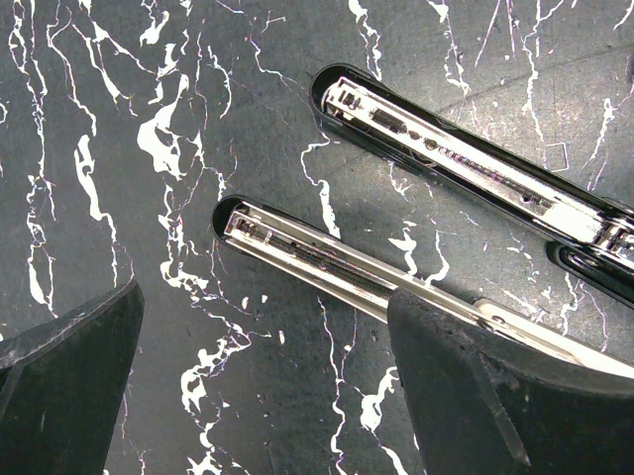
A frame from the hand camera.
viewer distance to the spot at pixel (326, 198) (cm) = 23.1
distance camera to the spot at pixel (365, 153) (cm) = 22.6
distance the spot at pixel (365, 153) to the spot at pixel (188, 378) (cm) = 16.7
d(the spot at pixel (390, 186), the spot at pixel (326, 198)) (cm) = 3.4
Euclidean the spot at pixel (251, 28)–the spot at pixel (302, 391) (cm) = 20.3
